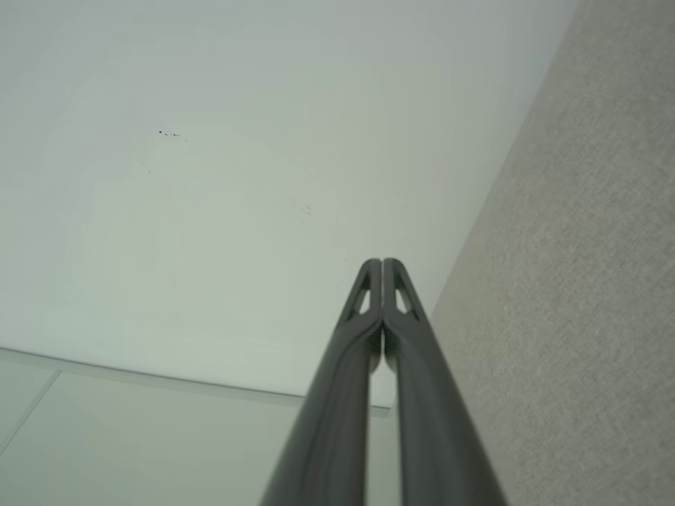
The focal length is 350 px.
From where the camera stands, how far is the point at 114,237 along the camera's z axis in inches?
30.22

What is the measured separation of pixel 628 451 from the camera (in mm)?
150

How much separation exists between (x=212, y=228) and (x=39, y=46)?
389 millimetres

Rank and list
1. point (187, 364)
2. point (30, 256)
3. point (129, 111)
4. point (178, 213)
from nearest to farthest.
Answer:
point (129, 111) < point (178, 213) < point (30, 256) < point (187, 364)

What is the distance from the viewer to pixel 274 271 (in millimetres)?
771

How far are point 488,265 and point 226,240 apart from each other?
551 mm

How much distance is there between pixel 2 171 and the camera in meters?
0.68

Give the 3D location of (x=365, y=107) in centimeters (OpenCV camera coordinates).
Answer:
(4.5, -23.2, 54.2)

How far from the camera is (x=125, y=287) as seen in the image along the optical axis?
33.54 inches

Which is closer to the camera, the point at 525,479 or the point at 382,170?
the point at 525,479

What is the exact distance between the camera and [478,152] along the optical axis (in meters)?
0.55

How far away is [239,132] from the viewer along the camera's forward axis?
60.2cm

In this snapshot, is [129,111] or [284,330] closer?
[129,111]

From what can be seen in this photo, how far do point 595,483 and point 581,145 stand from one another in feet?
0.70

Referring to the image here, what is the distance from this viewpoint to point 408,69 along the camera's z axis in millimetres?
500

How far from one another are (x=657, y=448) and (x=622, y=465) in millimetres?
23

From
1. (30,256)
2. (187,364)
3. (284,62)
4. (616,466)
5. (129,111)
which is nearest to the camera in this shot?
(616,466)

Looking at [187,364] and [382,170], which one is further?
[187,364]

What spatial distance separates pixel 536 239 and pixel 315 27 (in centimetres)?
43.2

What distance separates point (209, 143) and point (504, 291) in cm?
54.1

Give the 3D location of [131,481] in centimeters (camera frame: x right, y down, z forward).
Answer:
(-40.8, 45.4, 71.6)

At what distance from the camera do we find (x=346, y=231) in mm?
685

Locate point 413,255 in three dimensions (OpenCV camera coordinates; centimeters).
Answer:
(15.4, 0.4, 69.3)
